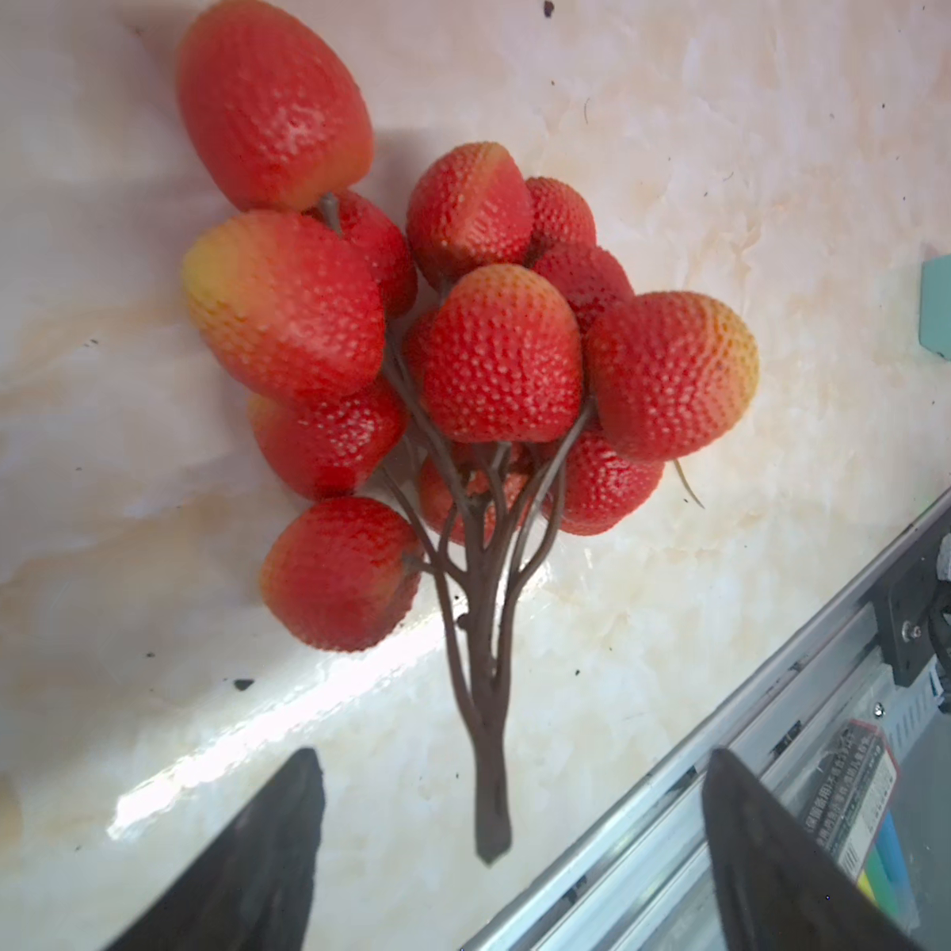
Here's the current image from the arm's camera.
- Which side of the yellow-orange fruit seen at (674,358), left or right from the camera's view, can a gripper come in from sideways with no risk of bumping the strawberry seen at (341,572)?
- Right
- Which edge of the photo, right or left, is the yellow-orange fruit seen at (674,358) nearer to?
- Right
